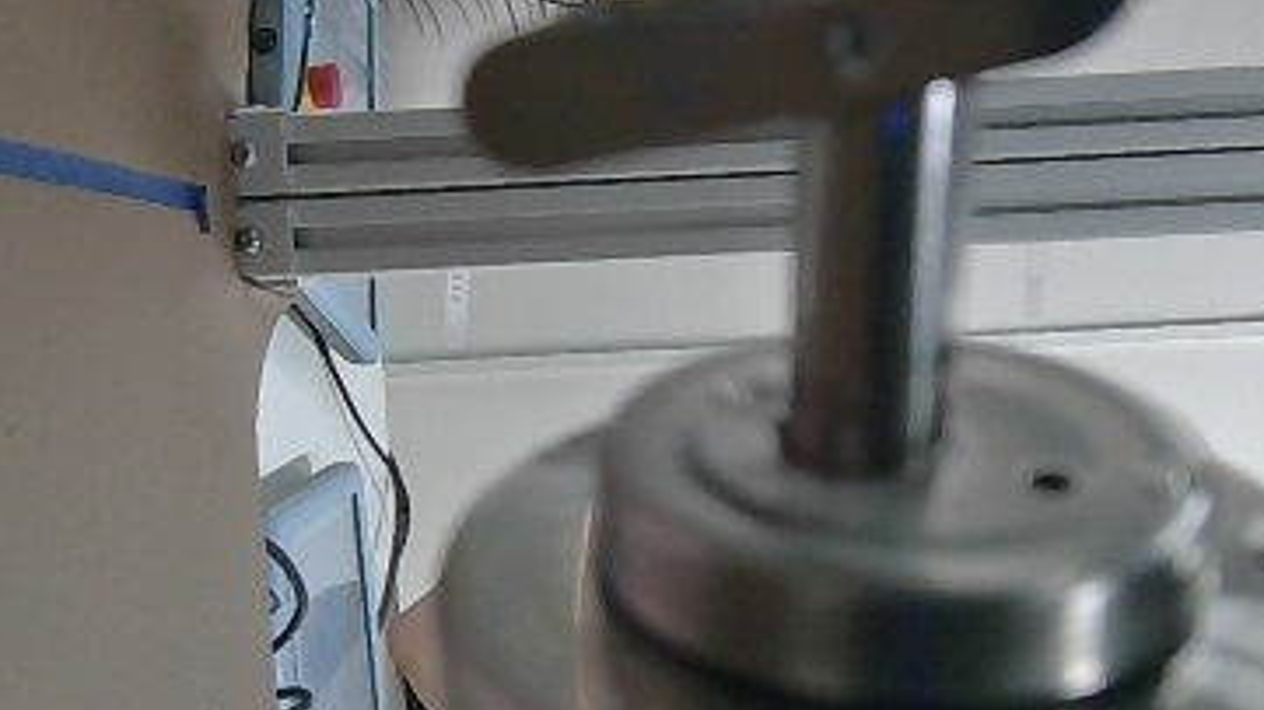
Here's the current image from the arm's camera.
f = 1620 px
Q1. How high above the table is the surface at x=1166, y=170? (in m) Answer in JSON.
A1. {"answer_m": 0.356}

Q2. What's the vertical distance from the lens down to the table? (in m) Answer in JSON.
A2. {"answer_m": 0.201}

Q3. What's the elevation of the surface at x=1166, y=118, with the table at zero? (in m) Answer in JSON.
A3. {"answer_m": 0.357}

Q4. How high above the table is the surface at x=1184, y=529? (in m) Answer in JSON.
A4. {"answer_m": 0.247}

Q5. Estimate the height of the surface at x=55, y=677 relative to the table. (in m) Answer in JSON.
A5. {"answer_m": 0.000}

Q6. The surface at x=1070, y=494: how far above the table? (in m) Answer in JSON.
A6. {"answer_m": 0.236}

